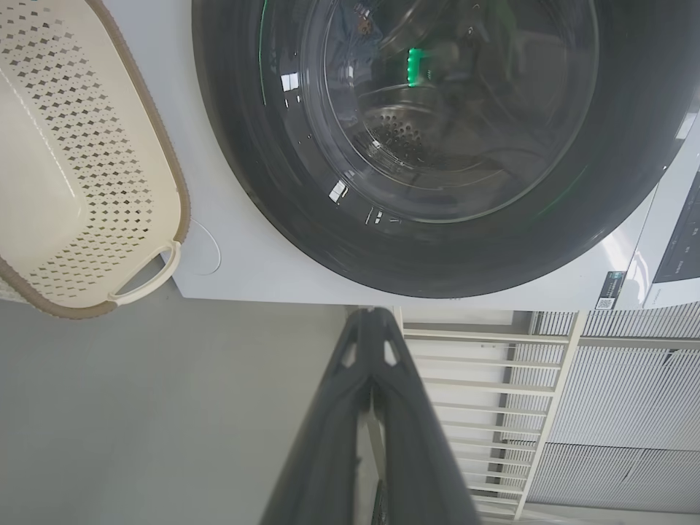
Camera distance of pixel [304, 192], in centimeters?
39.9 cm

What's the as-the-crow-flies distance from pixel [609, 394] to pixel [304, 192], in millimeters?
1758 mm

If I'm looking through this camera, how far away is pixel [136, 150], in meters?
0.424 m

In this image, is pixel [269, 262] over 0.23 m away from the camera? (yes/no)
Yes

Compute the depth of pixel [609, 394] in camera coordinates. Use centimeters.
148.3 cm

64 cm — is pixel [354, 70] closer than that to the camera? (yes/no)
Yes

